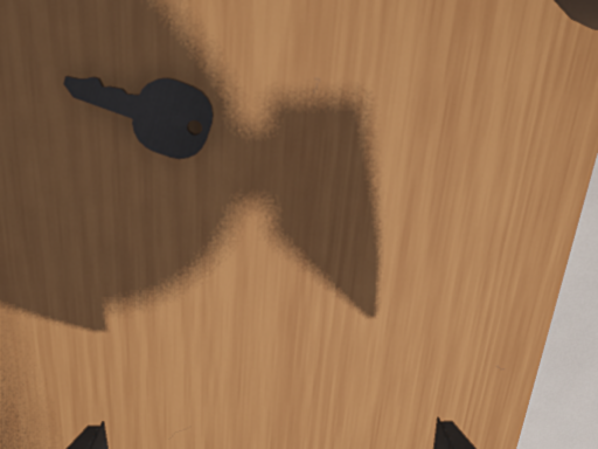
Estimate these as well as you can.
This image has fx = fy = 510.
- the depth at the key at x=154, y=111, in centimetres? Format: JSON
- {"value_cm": 13.3}
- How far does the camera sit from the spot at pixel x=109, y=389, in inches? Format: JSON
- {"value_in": 6.4}
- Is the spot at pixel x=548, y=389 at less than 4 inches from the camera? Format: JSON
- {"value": false}
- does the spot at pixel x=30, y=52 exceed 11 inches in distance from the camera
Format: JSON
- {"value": false}
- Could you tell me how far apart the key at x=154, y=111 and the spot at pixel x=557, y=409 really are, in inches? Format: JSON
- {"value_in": 6.6}
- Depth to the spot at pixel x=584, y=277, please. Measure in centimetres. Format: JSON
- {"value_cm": 16.5}
